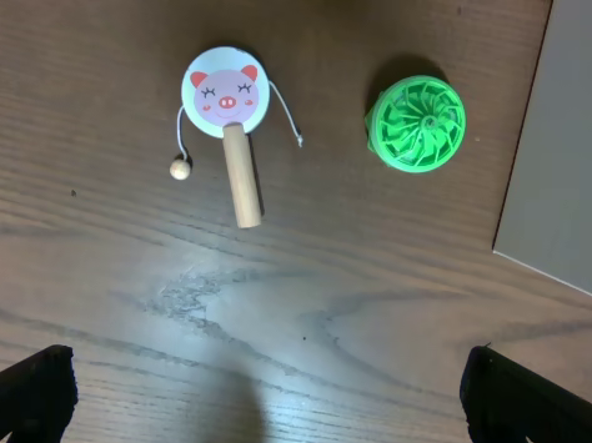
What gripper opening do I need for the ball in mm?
52

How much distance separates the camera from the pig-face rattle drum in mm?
229

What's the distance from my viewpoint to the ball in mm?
216

